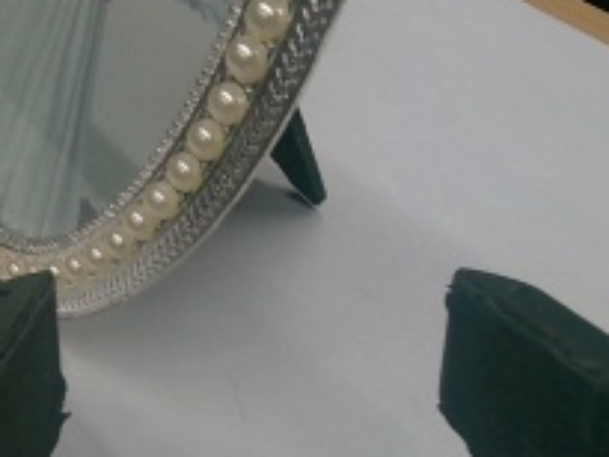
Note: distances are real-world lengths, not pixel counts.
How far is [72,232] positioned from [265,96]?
0.187ft

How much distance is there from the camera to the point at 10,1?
0.147 meters

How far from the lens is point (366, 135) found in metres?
0.271

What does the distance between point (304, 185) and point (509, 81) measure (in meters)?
0.152

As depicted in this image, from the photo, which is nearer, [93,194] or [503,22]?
[93,194]

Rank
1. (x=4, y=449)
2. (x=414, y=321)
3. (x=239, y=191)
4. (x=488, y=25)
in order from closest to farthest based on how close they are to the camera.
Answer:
(x=4, y=449) → (x=239, y=191) → (x=414, y=321) → (x=488, y=25)

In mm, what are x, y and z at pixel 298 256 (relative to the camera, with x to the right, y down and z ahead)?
(-3, 9, 214)

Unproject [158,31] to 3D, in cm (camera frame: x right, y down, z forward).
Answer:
(-2.9, -3.9, 12.7)

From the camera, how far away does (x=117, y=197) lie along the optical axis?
0.439 ft

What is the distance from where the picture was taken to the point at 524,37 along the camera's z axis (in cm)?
36.7

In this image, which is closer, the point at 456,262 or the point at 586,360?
the point at 586,360

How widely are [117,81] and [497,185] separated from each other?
0.179 m

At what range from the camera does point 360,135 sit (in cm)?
27.0

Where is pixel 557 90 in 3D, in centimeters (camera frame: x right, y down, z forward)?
(11.8, -6.5, 33.7)

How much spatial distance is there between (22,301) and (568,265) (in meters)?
0.212

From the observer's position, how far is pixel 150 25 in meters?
0.128

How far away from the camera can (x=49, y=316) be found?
0.086 metres

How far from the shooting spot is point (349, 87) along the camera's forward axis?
0.292m

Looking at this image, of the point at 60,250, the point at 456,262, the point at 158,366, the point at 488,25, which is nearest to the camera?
the point at 60,250

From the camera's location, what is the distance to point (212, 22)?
12.1 cm

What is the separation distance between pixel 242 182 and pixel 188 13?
1.36 inches

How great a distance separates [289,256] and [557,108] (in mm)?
176

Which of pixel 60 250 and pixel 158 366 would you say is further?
pixel 158 366
